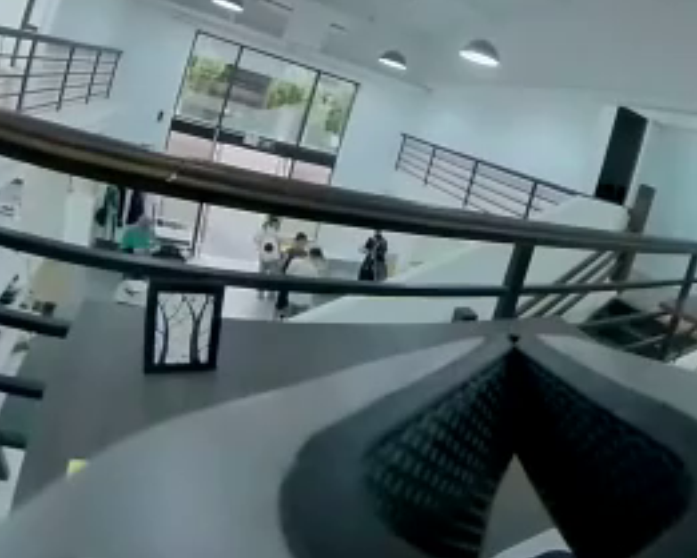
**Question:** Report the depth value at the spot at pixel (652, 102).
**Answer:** around 318.2 cm

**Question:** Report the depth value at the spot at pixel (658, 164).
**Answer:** around 452.1 cm

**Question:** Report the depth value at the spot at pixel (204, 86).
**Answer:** around 699.4 cm

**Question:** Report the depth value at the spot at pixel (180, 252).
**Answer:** around 700.3 cm

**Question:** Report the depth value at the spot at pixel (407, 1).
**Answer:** around 565.5 cm

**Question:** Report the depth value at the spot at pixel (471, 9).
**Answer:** around 528.3 cm

